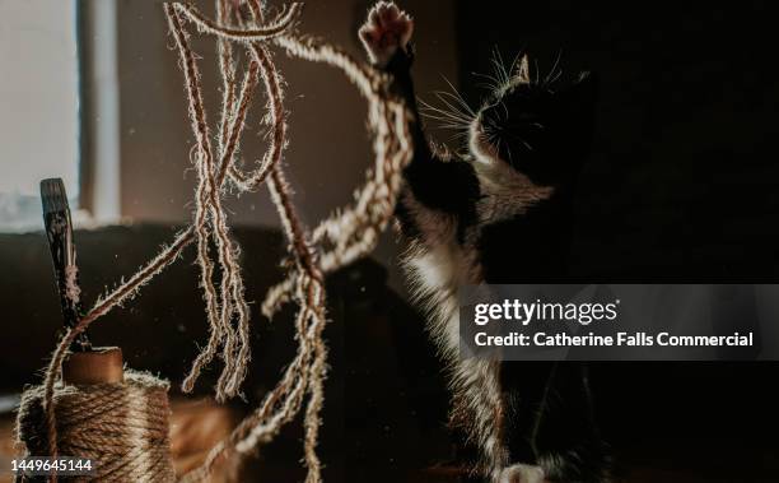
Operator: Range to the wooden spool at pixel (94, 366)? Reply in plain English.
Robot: The camera is 65.5 cm from the wooden spool at pixel (94, 366).
